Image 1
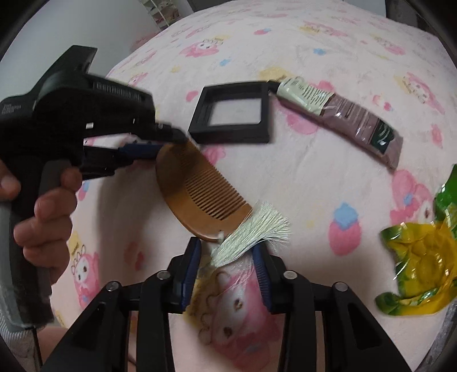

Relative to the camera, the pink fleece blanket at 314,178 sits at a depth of 0.10 meters.
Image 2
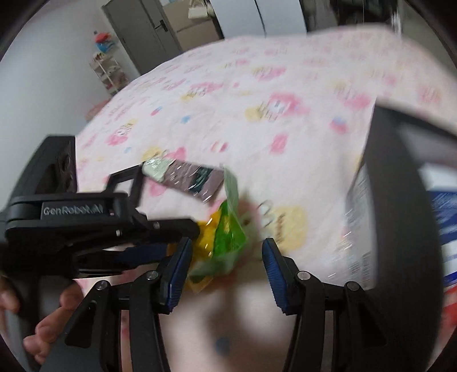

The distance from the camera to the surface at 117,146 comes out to 0.33 meters.
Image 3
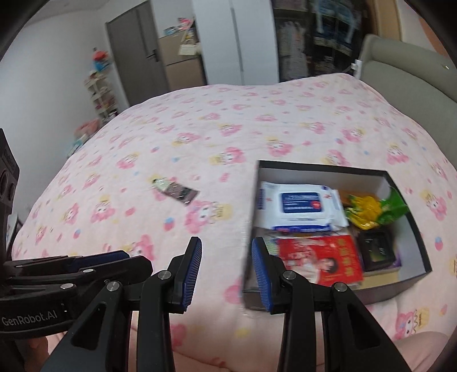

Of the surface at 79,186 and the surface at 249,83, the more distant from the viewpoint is the surface at 249,83.
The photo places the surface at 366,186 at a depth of 0.29 meters.
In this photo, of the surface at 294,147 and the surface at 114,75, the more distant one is the surface at 114,75.
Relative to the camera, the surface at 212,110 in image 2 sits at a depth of 0.28 meters.
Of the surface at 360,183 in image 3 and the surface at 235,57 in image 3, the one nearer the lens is the surface at 360,183 in image 3.
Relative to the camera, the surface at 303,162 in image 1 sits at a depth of 0.11 meters.
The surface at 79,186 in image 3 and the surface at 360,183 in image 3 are 0.85 meters apart.
